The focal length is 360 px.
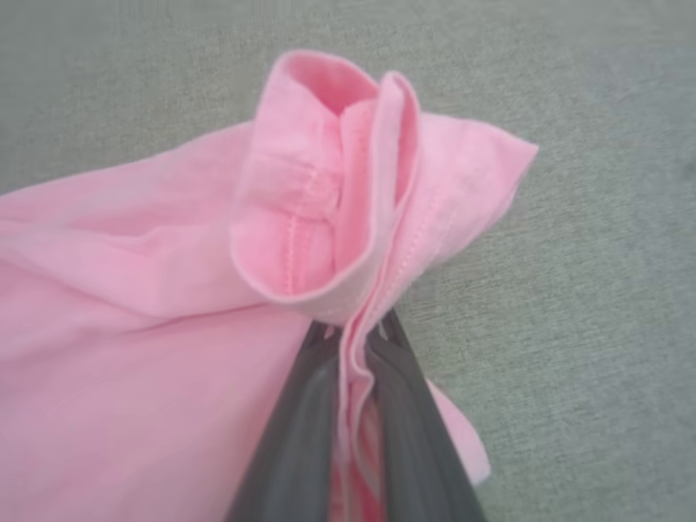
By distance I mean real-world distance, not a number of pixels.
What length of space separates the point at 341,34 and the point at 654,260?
0.166m

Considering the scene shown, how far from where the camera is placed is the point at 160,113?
0.535ft

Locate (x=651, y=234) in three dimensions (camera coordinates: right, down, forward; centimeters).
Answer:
(11.6, -1.0, 13.5)

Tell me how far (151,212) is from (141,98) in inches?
2.82

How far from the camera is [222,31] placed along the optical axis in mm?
179

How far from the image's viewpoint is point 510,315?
0.423ft

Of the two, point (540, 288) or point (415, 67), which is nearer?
point (540, 288)

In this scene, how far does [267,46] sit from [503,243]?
0.472 feet

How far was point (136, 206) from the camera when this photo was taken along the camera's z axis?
0.134 metres

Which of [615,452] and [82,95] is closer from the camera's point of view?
[615,452]

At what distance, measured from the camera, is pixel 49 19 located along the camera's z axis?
19.9 cm

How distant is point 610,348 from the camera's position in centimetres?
12.4

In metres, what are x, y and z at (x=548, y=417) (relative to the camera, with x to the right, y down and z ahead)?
(0.067, 0.052, 0.119)

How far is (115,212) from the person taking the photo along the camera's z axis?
0.133 m

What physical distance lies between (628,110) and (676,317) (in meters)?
0.090

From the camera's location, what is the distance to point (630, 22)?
0.169 metres

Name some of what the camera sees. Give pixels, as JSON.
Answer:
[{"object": "garment", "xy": [96, 326]}]

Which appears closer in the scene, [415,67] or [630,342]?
[630,342]
